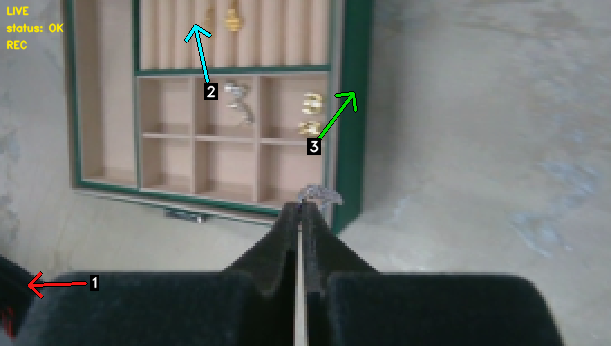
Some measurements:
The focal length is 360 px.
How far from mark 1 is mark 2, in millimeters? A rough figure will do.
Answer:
397 millimetres
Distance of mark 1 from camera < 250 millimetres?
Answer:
No
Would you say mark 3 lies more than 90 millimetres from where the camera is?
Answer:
Yes
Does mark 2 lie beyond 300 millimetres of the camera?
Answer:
No
